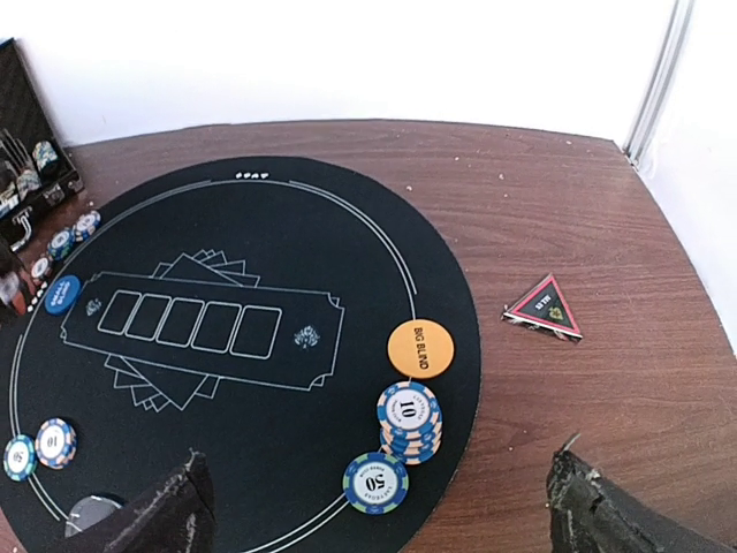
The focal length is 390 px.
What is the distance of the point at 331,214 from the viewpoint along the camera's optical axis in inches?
15.05

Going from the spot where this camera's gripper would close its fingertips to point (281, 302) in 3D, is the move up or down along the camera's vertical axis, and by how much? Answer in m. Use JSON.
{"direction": "up", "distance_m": 0.031}

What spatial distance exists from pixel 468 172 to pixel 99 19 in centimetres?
57.2

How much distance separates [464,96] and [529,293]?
12.57 inches

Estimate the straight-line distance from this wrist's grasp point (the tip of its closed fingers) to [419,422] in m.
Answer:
0.15

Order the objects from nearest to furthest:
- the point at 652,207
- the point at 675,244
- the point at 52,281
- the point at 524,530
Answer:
the point at 524,530, the point at 52,281, the point at 675,244, the point at 652,207

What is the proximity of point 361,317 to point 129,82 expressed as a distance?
522 millimetres

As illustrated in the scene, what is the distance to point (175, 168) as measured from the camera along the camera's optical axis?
454 millimetres

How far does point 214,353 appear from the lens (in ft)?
0.93

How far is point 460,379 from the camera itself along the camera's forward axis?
26.8 cm

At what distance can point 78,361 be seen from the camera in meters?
0.27

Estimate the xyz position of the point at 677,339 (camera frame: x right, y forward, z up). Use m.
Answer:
(0.280, 0.281, -0.060)

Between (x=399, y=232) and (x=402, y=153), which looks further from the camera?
(x=402, y=153)

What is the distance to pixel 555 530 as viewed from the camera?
0.08 meters

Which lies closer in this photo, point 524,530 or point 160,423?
point 524,530

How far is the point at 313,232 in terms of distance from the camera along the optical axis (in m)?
0.37

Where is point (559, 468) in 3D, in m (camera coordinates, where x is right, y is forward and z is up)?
(0.049, 0.086, -0.051)

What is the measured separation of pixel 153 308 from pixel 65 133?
0.52 metres

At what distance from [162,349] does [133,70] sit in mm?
450

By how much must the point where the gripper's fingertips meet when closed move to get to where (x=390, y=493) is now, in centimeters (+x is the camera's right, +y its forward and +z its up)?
(0.9, 11.8, -7.8)

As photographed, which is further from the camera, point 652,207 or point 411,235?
point 652,207

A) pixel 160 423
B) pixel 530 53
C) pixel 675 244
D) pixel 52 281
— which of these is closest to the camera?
pixel 160 423

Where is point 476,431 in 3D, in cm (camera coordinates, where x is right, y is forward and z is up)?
(6.9, 24.5, -10.7)

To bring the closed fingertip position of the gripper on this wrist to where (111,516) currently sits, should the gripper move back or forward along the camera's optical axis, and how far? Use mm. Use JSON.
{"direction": "back", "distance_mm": 35}

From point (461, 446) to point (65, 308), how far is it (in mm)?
380

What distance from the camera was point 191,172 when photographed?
17.46 inches

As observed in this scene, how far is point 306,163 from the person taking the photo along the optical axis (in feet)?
1.45
